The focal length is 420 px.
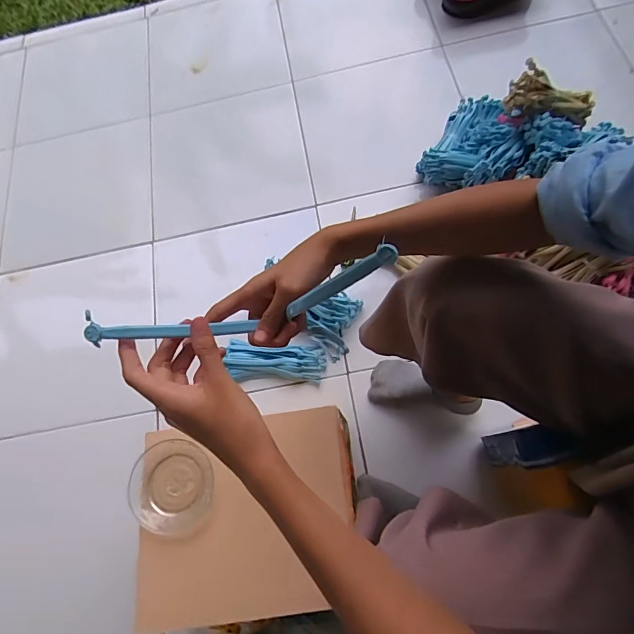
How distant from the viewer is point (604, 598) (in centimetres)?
33.7

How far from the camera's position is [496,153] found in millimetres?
769

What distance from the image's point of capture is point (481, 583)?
320 millimetres

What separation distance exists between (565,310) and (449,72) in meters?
1.002

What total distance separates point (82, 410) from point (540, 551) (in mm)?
969

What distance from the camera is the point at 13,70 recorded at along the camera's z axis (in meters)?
1.173

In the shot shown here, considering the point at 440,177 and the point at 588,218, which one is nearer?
the point at 588,218

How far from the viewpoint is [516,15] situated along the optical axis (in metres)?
1.022

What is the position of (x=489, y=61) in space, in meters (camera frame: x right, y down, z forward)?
(0.465, -0.690, 1.125)

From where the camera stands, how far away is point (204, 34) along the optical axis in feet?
4.232

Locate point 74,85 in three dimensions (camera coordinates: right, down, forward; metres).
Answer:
(-0.669, -0.638, 1.148)

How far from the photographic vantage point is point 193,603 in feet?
1.637

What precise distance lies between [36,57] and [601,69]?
1.573m

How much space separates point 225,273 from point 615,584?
865mm

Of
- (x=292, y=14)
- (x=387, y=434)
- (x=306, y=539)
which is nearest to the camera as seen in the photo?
(x=306, y=539)

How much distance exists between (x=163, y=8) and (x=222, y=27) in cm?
17.1

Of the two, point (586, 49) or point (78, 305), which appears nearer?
point (78, 305)

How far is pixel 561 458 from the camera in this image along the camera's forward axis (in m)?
0.510

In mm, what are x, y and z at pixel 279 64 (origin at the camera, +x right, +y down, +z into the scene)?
(-129, -861, 1422)

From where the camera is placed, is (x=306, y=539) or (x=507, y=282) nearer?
(x=306, y=539)

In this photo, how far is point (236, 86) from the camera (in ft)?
4.945

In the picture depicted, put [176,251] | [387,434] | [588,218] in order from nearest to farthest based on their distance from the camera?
[588,218]
[387,434]
[176,251]

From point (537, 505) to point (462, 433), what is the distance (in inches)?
8.43
